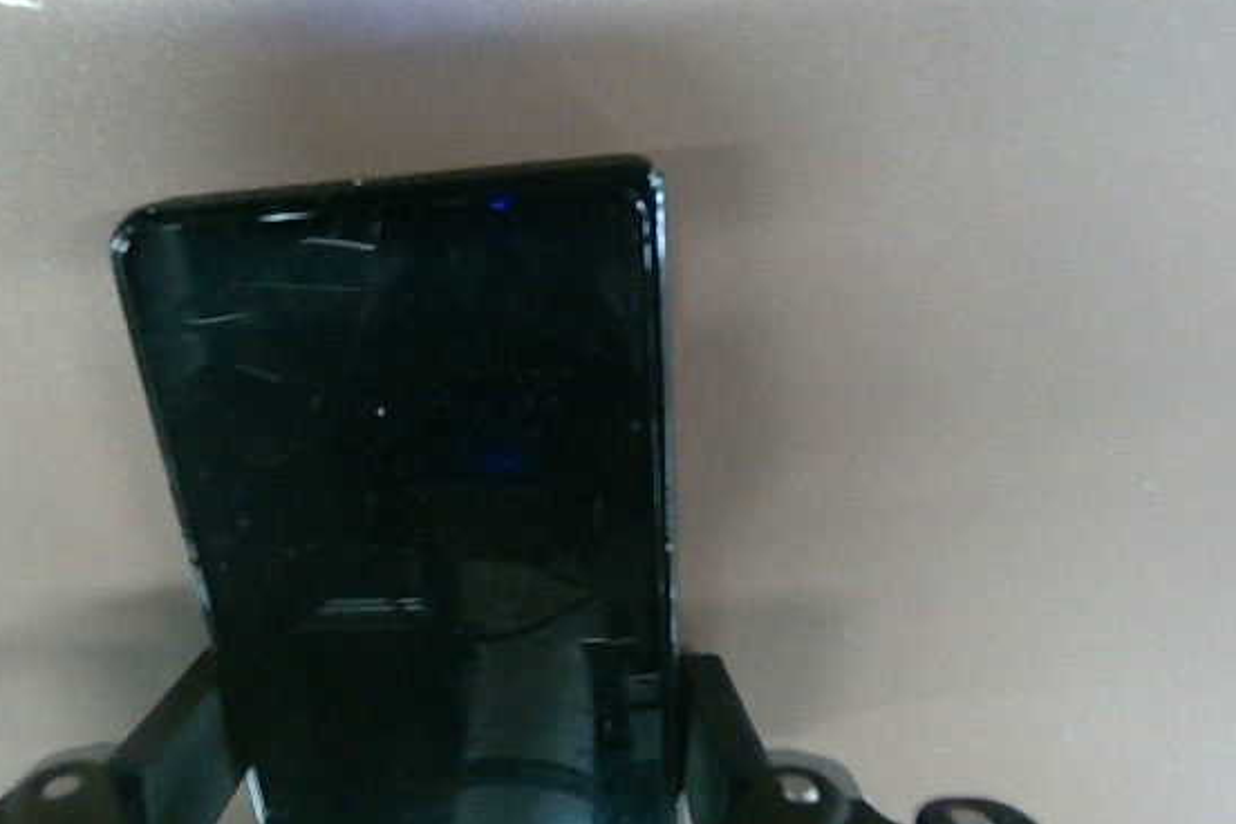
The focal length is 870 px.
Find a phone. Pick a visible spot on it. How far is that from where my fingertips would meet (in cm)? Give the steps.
Where the fingertips would meet: pixel (470, 684), depth ≈ 16.4 cm
Phone: pixel (404, 375), depth ≈ 11.4 cm
Ahead = object depth - fingertip depth = 11.4 - 16.4 = -5.0 cm
Right of the fingertips ≈ -0.5 cm
Down from the fingertips ≈ -5.9 cm
Distance = √(ahead² + right² + down²) = √((-5.0)² + (-0.5)² + (-5.9)²) = 7.7 cm
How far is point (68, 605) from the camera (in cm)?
14.1
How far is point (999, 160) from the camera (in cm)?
11.9
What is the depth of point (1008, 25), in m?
0.11
